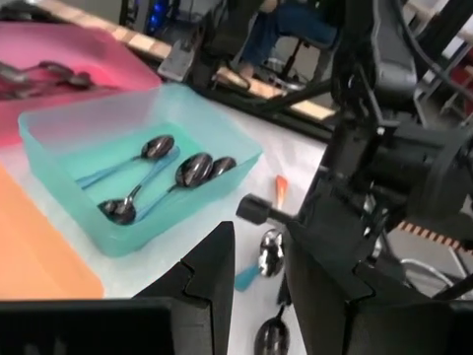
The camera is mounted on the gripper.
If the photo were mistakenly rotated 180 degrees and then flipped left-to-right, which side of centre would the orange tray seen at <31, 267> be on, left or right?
left

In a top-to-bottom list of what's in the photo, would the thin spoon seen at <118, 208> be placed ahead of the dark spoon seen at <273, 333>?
yes

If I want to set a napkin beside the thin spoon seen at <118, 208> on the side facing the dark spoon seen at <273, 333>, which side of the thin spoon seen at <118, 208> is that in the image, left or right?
right

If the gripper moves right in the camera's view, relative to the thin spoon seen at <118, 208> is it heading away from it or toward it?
away from it

